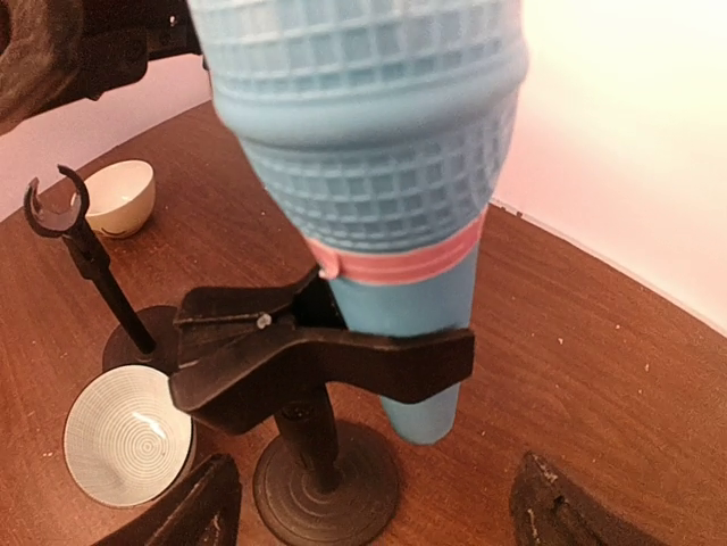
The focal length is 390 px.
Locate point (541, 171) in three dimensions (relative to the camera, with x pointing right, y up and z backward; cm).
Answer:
(23.0, 13.3, -47.1)

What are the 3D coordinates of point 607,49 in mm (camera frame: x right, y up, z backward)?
(267, 248, -326)

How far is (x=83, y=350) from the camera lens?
31.7 centimetres

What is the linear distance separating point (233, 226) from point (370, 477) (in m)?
0.329

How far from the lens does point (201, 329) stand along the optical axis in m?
0.098

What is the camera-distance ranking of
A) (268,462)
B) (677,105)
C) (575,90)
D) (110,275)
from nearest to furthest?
(110,275), (268,462), (677,105), (575,90)

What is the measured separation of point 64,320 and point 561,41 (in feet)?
2.141

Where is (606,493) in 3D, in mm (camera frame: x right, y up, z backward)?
(204, -192, -250)

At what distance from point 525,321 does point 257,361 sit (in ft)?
1.132

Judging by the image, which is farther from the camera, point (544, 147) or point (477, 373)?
point (544, 147)

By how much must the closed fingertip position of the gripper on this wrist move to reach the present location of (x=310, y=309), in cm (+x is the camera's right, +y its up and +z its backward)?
(-1.8, 4.4, -1.2)

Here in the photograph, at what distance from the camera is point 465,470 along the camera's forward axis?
273 mm

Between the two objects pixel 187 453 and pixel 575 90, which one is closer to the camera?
pixel 187 453

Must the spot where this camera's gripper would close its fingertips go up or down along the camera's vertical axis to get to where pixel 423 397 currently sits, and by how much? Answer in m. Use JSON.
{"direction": "up", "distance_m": 0.021}

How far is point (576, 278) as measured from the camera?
1.383 feet

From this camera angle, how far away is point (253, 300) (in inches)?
3.96

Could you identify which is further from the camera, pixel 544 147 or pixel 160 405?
pixel 544 147

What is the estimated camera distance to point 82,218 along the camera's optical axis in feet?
0.578

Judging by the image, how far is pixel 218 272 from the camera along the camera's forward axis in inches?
15.76

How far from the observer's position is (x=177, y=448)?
9.57 inches

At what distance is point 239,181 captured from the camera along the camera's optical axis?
20.41 inches

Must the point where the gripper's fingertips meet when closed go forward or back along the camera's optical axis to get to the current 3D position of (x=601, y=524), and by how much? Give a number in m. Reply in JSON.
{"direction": "back", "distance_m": 0.040}

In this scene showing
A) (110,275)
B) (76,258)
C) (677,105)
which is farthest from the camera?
(677,105)

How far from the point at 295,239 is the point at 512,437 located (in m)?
0.311

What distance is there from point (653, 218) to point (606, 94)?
0.554 ft

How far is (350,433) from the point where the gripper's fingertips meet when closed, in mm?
204

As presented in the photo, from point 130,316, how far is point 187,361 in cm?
23.0
